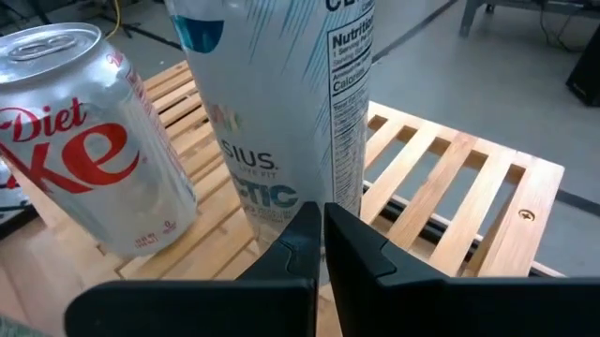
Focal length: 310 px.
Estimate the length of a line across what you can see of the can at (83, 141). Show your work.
True size: about 12.5 cm
Edge pixels: (29, 29), (137, 254)
Apparent size = sqrt((137 - 29)^2 + (254 - 29)^2) = 250 px
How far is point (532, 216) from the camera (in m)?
0.182
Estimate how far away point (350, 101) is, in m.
0.094
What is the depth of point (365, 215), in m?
0.195
